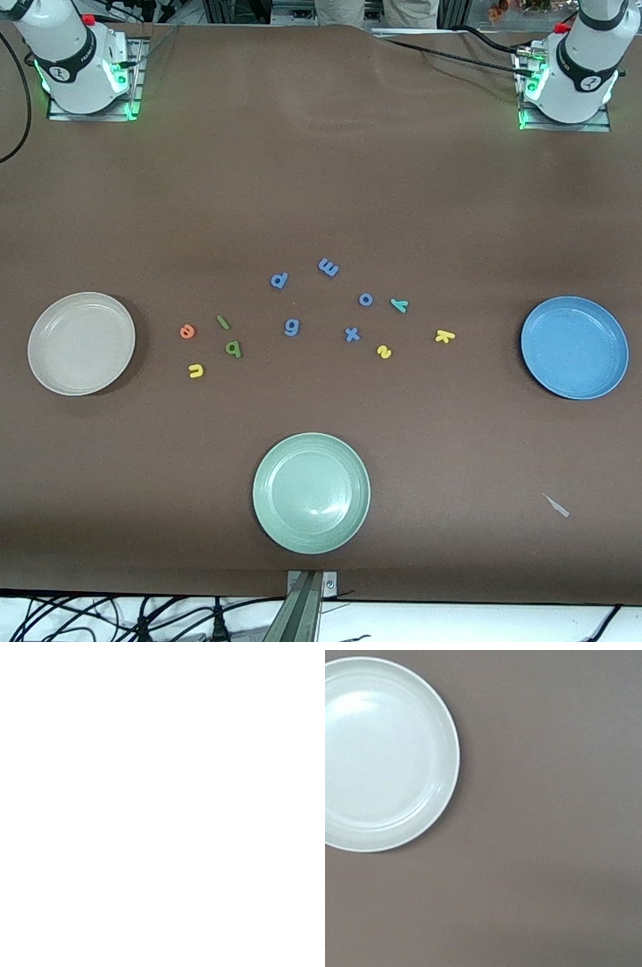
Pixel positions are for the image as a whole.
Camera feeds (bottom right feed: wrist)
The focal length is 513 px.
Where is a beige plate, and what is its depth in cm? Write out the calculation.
Location: (361, 753)
Edges: (363, 657), (363, 852)
Apparent size = 852 − 657 = 195 px
Real size ≈ 20.1 cm
Distance from the camera = focal length × real size / apparent size = 513 × 20.1 / 195 = 52.9 cm
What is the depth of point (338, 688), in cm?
52.7
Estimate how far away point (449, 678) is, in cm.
52.9
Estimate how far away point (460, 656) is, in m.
0.524
